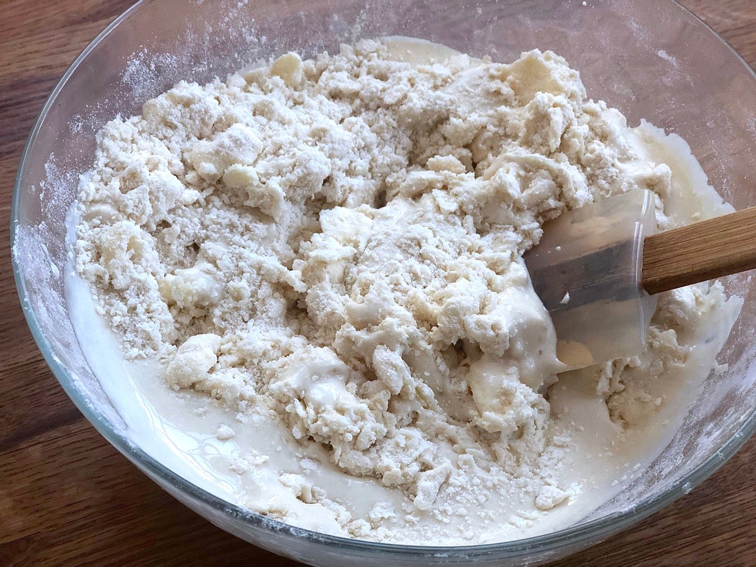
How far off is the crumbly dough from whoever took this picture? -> About 32.9 cm.
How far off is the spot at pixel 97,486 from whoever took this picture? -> About 31.7 cm.
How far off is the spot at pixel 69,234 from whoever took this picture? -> About 32.2 cm.
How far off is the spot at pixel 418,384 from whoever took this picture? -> About 31.1 cm.
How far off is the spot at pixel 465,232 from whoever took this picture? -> About 33.3 cm.
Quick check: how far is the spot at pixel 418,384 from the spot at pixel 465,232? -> About 5.3 cm.
